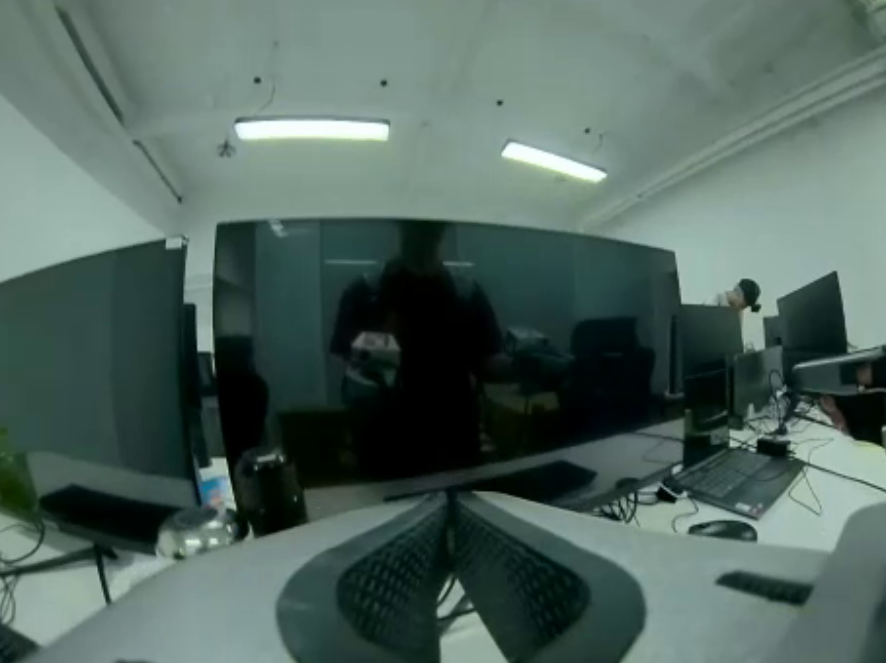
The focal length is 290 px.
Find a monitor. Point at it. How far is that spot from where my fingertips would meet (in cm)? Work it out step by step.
Where the fingertips would meet: pixel (468, 486), depth ≈ 11.0 cm
Monitor: pixel (381, 351), depth ≈ 28.1 cm
Ahead = object depth − fingertip depth = 28.1 − 11.0 = 17.1 cm
Right of the fingertips ≈ -7.2 cm
Down from the fingertips ≈ -5.2 cm
Straight-line distance = √(ahead² + right² + down²) = √(17.1² + (-7.2)² + (-5.2)²) = 19.3 cm
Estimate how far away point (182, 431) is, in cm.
23.2
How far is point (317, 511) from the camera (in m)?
0.265
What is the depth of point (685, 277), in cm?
270.1
